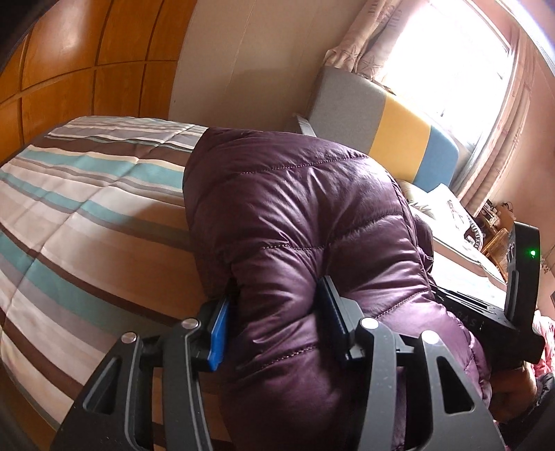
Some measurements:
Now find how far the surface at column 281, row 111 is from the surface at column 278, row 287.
136.5 centimeters.
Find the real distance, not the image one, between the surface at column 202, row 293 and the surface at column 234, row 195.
9.0 centimeters.
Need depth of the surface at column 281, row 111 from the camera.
121.0 centimeters.
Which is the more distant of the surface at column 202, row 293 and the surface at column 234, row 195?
The surface at column 202, row 293.
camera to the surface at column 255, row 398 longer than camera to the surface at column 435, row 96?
No.
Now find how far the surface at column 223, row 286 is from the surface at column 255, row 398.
6.6 centimeters.
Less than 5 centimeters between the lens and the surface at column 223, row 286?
No.
